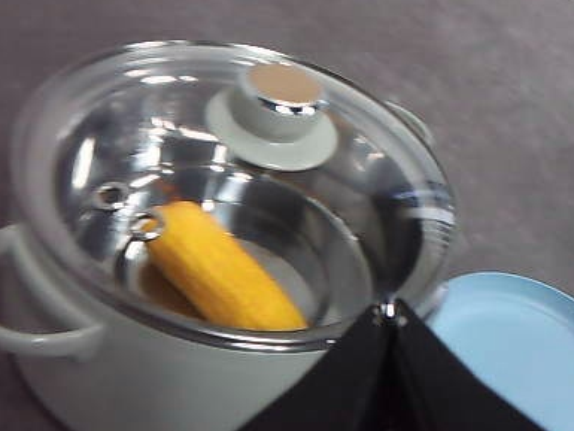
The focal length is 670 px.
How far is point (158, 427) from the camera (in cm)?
32.0
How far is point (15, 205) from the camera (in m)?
0.30
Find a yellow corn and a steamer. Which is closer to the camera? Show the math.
Yellow corn: pixel (222, 270), depth: about 37.5 cm
Steamer: pixel (184, 378), depth: about 29.6 cm
Comparison: 29.6 < 37.5
Closer to the camera: steamer
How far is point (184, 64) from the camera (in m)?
0.43
